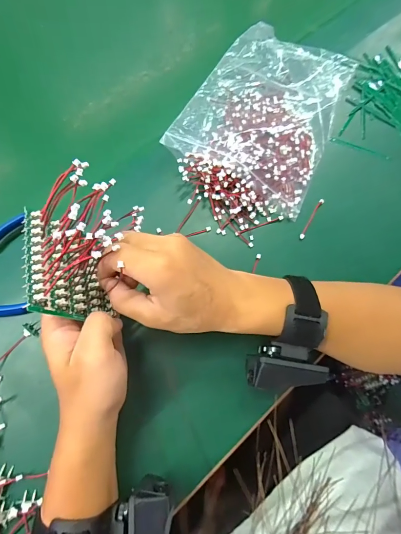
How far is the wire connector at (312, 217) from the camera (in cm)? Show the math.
Endpoints: (322, 199), (300, 240)
True size ≈ 5.3 cm
Size in pixels = √((322 − 300)² + (240 − 199)²) = 47 px
Focal length ≈ 320 px
Distance = focal length × true size ÷ size in pixels = 320 × 5.3 ÷ 47 = 36.1 cm
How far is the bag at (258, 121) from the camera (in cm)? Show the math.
Endpoints: (318, 48), (246, 221)
True size ≈ 22.4 cm
Size in pixels = √((318 − 246)² + (221 − 48)²) = 187 px
Distance = focal length × true size ÷ size in pixels = 320 × 22.4 ÷ 187 = 38.3 cm
